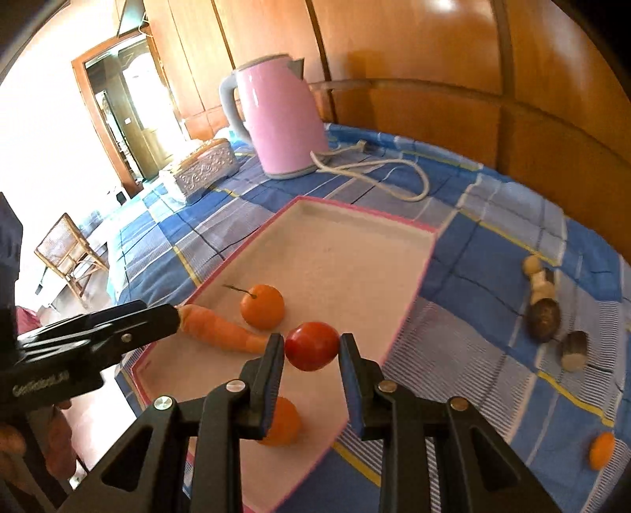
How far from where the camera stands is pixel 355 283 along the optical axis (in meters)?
0.240

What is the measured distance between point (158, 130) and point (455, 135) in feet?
13.634

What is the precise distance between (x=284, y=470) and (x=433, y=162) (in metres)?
0.500

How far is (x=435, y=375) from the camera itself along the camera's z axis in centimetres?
16.6

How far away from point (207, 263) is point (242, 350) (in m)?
0.164

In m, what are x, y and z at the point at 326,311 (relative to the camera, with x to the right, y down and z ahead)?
(0.015, 0.035, 0.225)

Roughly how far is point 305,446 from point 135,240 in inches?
21.31

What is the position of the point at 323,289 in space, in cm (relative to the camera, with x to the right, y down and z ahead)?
(1.3, 1.5, 24.3)

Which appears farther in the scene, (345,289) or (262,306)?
(345,289)

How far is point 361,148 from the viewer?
46.9 centimetres

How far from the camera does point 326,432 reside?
153mm

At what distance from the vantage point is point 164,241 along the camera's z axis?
40.2cm

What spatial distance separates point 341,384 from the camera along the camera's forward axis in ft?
0.580

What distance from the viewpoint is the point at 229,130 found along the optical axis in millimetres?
769

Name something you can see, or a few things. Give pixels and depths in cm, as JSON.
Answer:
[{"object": "carrot", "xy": [221, 328], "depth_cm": 20.0}, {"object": "red tomato", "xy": [312, 345], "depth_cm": 11.4}, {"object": "pink-rimmed tray", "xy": [368, 276], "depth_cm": 24.2}]

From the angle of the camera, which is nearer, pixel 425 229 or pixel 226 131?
pixel 425 229

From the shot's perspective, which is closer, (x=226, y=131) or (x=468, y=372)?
(x=468, y=372)

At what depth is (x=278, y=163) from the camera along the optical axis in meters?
0.418
